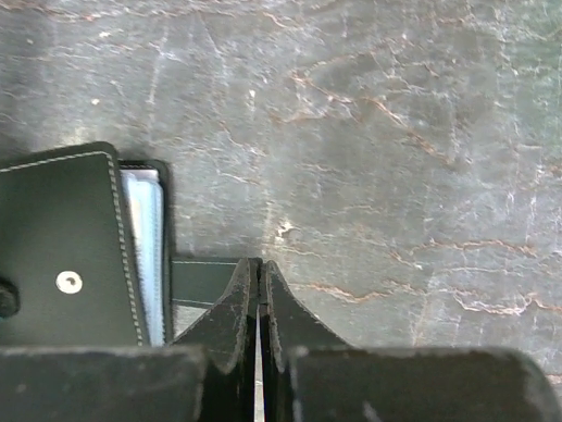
* **camera-to-point at x=230, y=74 distance:** 18.3 centimeters.
* **measured distance the point at x=163, y=189 to the point at x=15, y=310:** 7.6 centimeters.
* **real distance the point at x=353, y=165 to the point at x=444, y=244:** 5.9 centimeters.
* **camera range to the point at x=528, y=162:** 20.9 centimeters.
